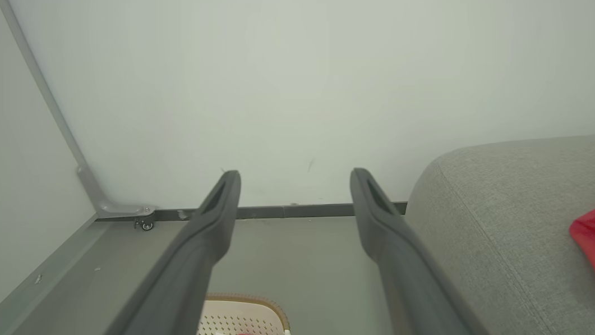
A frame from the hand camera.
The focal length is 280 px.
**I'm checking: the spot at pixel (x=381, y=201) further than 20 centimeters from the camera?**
nope

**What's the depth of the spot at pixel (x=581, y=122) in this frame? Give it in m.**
Roughly 0.702 meters from the viewpoint.

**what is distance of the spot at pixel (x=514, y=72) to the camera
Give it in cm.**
Looks like 66.5 centimeters.

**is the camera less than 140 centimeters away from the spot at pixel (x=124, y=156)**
yep

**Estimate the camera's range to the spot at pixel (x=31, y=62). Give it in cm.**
77.5 centimeters from the camera.

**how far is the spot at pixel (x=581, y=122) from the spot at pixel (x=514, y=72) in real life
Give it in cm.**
About 23.3 centimeters.

